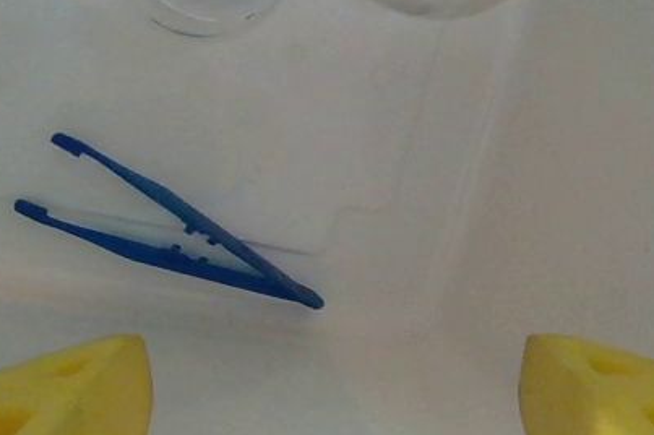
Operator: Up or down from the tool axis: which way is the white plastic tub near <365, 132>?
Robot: It's down.
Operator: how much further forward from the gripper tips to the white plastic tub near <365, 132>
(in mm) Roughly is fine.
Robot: 138 mm in the pointing direction.
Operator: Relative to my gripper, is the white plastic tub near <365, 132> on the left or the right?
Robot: Right, as far as I can tell.
